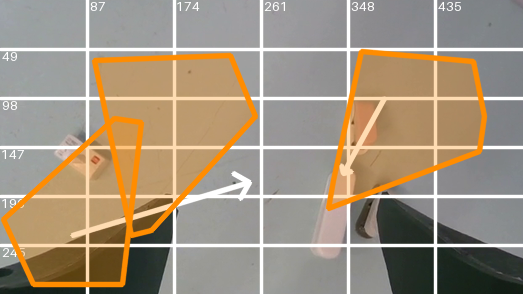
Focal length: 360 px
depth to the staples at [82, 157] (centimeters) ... 42.6
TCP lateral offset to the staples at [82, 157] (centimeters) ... left: 23.0
